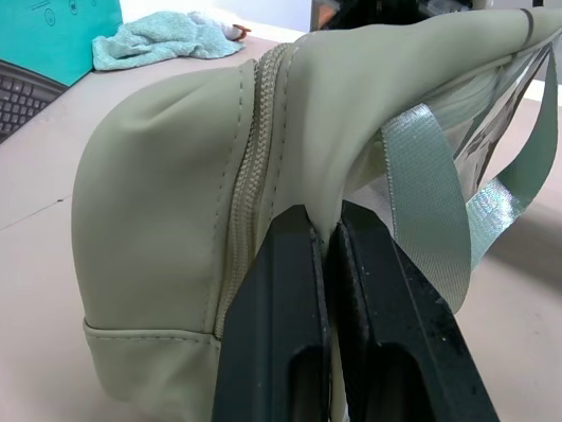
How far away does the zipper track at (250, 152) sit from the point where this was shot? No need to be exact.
0.10 meters.

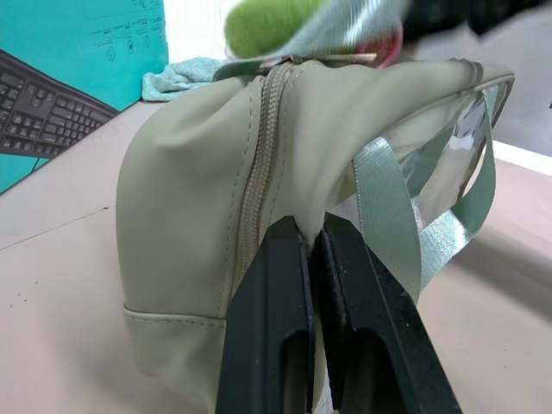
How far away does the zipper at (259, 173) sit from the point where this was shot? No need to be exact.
0.11 meters.

